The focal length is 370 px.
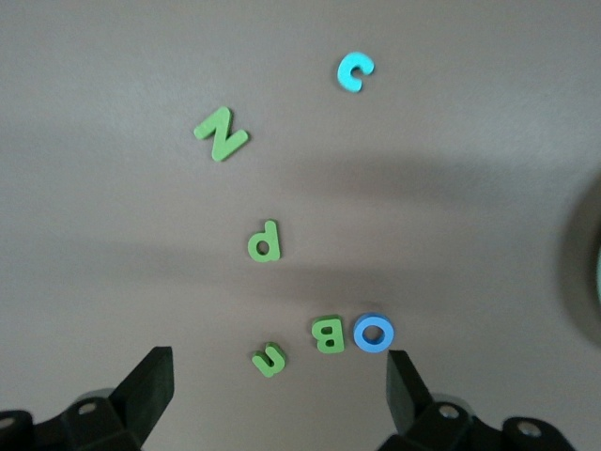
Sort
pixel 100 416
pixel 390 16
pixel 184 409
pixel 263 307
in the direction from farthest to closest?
pixel 184 409
pixel 263 307
pixel 390 16
pixel 100 416

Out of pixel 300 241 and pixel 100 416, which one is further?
pixel 300 241

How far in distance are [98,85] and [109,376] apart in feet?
0.793

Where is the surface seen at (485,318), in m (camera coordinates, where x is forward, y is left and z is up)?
(0.304, -0.153, -0.075)

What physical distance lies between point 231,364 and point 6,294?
0.197 meters

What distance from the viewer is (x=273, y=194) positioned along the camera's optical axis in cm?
28.2

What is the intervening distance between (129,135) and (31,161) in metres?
0.080

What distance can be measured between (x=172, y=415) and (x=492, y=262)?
308 mm

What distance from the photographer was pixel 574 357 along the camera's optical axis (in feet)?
1.021

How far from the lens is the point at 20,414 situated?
10.0 centimetres

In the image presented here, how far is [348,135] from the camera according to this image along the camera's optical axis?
272 millimetres

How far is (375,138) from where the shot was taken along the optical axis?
0.892 feet

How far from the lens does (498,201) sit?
28.2 centimetres

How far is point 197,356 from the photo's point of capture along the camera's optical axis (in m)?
0.313

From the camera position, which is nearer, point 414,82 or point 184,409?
point 414,82

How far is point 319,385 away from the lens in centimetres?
31.9

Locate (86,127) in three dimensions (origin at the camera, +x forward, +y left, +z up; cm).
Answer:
(27.1, 16.3, 7.7)

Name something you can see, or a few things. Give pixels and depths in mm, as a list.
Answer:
- small green foam letters (267, 241): 284 mm
